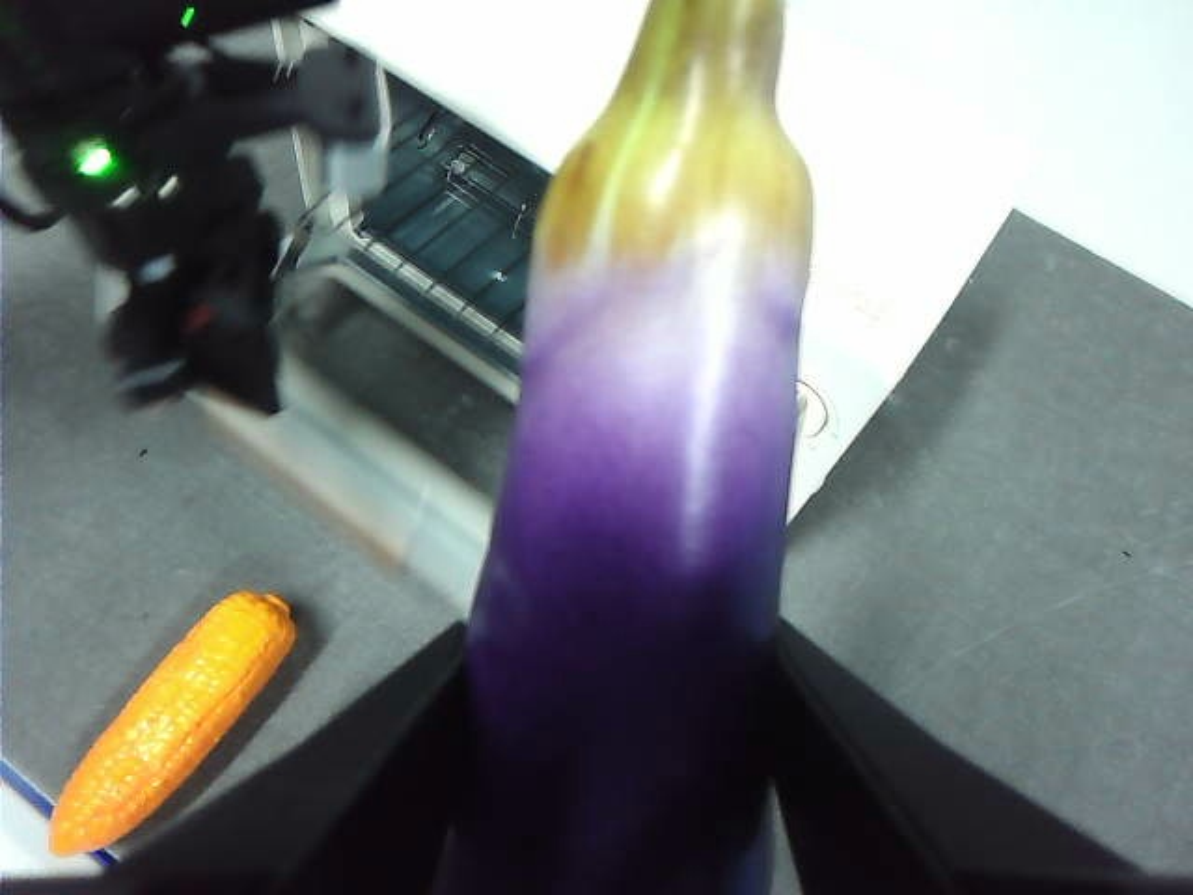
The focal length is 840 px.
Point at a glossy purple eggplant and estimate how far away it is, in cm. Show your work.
Location: (655, 541)
Opposite edges: (514, 439), (791, 462)
Size in the image = sqrt((791 - 514)^2 + (462 - 439)^2) = 278 px
True size ≈ 3.2 cm
Depth = focal length * true size / size in the image = 840 * 3.2 / 278 = 9.7 cm
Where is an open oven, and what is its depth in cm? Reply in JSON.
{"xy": [446, 213], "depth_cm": 58.1}
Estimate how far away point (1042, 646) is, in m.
0.527
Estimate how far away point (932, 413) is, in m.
0.613
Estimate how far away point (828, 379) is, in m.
0.371
